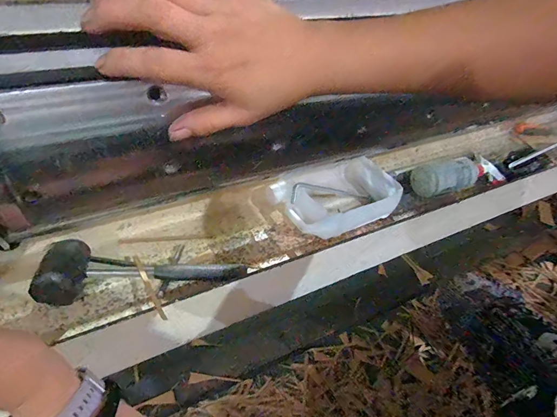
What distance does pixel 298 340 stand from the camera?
894mm

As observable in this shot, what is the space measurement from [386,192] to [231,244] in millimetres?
328

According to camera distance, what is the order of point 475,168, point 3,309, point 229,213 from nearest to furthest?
point 3,309, point 229,213, point 475,168

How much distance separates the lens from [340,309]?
37.83 inches

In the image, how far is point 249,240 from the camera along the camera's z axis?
62.8 centimetres

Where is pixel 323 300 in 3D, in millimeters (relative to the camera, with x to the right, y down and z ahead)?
(124, 255, 964)

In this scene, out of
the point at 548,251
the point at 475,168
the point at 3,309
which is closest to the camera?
the point at 3,309

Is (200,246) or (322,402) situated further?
(322,402)

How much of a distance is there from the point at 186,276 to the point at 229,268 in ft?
0.215

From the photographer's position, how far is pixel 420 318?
94.3 centimetres

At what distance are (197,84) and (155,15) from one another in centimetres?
4.6

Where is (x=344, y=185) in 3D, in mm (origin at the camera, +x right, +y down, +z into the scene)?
(147, -51, 769)

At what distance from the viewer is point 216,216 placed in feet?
2.207

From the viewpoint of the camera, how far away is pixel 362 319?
95.2cm

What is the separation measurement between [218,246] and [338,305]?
1.608ft

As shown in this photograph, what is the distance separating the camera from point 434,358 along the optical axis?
0.892 m

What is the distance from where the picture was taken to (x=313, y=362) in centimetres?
86.9

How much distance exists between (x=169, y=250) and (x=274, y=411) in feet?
1.517

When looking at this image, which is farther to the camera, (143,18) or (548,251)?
(548,251)

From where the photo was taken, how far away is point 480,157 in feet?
2.615

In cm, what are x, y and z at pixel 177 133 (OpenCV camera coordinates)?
(-7.3, -5.4, 25.0)

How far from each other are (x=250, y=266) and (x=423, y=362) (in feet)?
1.971

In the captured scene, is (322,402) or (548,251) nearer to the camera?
(322,402)
